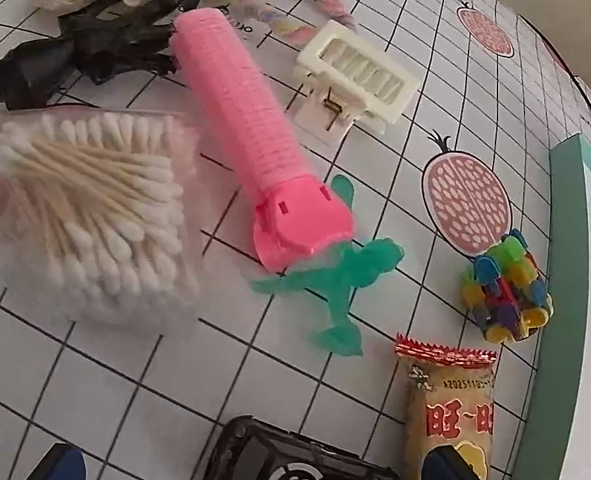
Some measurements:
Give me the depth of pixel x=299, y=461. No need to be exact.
103 mm

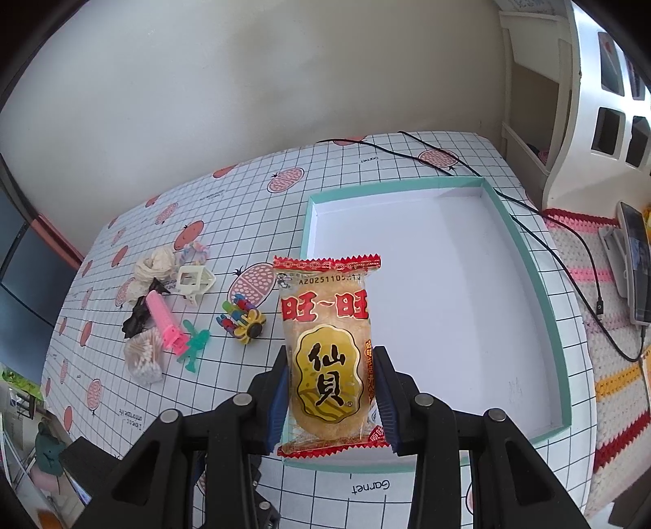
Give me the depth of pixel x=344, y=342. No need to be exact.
107 mm

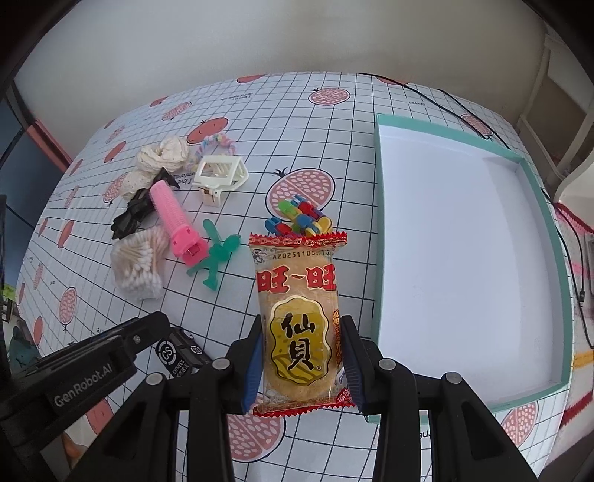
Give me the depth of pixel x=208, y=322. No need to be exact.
177 mm

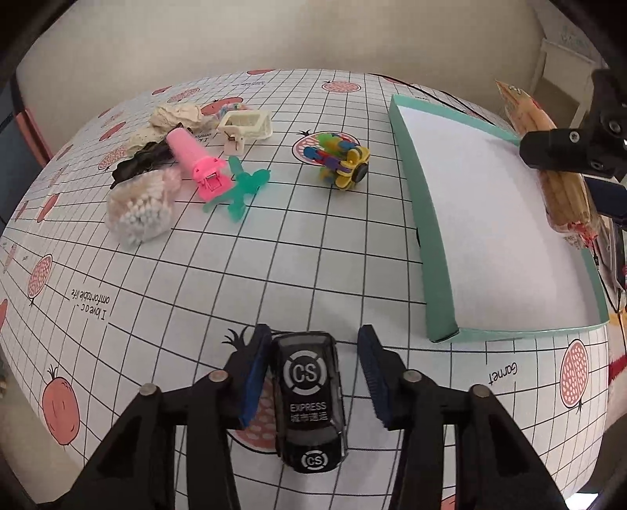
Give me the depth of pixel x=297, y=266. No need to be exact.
152 mm

